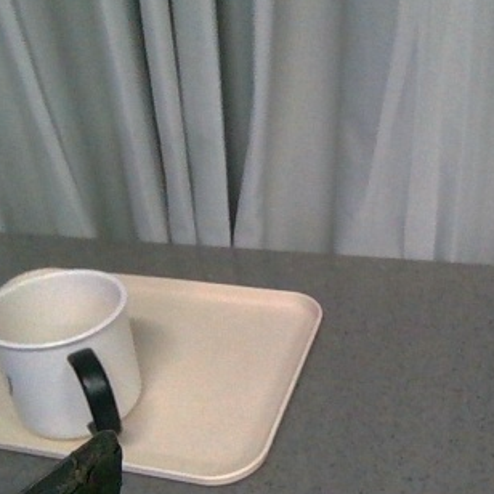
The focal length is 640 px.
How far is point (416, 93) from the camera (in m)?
0.55
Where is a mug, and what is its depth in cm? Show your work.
Position in the image: (56, 326)
Edges: (47, 273), (73, 438)
Size in the image = sqrt((73 - 47)^2 + (438 - 273)^2) = 167 px
Actual size: about 12.0 cm
Distance = focal length * actual size / size in the image = 640 * 12.0 / 167 = 46.0 cm
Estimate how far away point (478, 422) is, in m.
0.46
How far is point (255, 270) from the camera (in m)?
0.66
